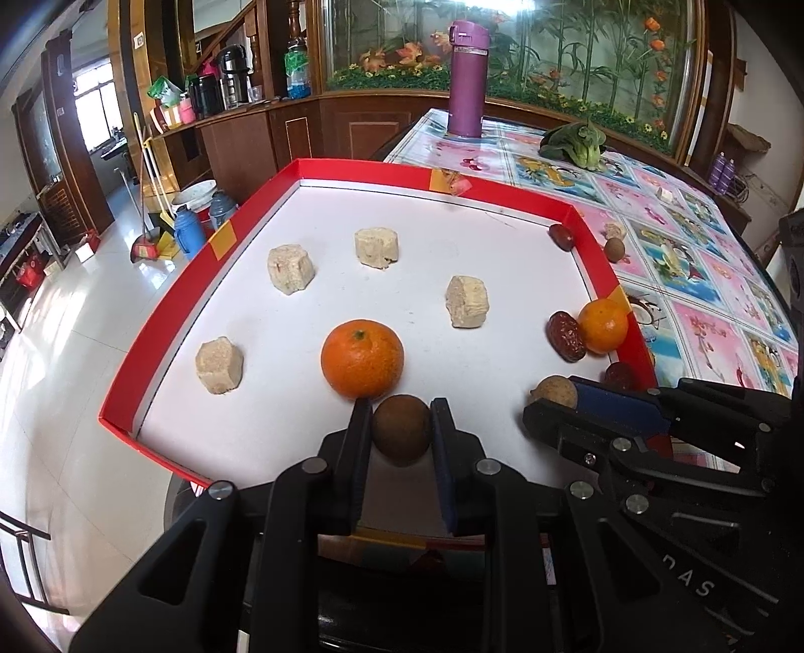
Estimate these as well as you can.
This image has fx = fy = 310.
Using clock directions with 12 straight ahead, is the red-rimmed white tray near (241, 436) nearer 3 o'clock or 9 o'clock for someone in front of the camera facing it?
3 o'clock
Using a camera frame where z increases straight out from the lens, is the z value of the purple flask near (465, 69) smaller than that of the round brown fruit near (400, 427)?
no
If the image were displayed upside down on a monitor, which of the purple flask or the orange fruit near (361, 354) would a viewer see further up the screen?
the orange fruit
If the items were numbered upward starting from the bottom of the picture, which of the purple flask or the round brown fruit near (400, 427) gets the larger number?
the purple flask
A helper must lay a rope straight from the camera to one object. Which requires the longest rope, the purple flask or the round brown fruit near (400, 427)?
the purple flask
